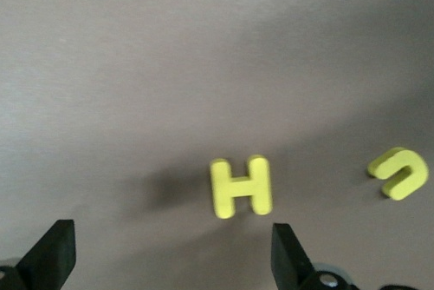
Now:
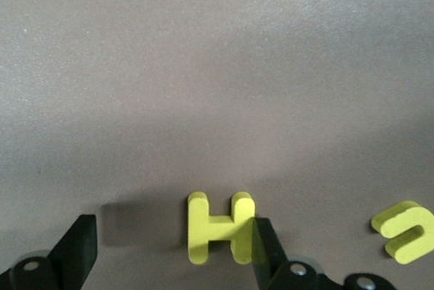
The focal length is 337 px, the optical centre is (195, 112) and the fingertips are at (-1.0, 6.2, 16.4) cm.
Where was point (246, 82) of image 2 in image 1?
[250, 62]
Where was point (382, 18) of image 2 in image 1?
out of view
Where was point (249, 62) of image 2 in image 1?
[251, 45]
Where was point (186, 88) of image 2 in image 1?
[200, 73]
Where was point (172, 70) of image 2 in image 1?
[187, 59]
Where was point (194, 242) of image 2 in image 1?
[219, 200]
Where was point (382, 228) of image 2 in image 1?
[377, 172]
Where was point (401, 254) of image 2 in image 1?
[395, 192]
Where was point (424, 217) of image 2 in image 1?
[411, 158]
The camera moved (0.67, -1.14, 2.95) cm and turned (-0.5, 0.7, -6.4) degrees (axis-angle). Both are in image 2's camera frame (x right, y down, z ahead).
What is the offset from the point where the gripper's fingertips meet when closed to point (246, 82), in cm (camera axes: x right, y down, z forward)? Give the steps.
Same point in image 1: (250, 62)
Lens distortion: small
With the camera's turn undone = (250, 62) rotated by (0.5, -0.7, 6.4) degrees = (251, 65)
Disparity in y = 65 − 82 = -17 px
Pixels from centre = 65 − 112 = -47 px
Depth = (focal length × move down − pixels from centre × move ahead) / disparity = (337 × (-1.14) − (-47) × 2.95) / (-17) = (-384.18 − (-138.65)) / (-17) = -245.53 / (-17) = 14.4 cm
Right of the camera = (x − centre x) × depth / focal length = (246 − 195) × 14.4 / 337 = 2.2 cm
Down from the camera = (y − centre y) × depth / focal length = (82 − 112) × 14.4 / 337 = -1.3 cm
Offset = (right, down, depth) − fingertips = (2.2, -1.3, 14.4) − (-1.0, 6.2, 16.4) = (3.2, -7.5, -2.0) cm
Between the fingers? no
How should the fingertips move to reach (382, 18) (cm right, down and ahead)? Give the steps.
Same point in image 1: out of view, so can't triangulate
Depth by eye ≈ 14.5 cm
Right of the camera ≈ 8.2 cm
Down from the camera ≈ -4.1 cm
Offset = (right, down, depth) − fingertips = (8.2, -4.1, 14.5) − (-1.0, 6.2, 16.4) = (9.2, -10.3, -1.9) cm
Between the fingers? no
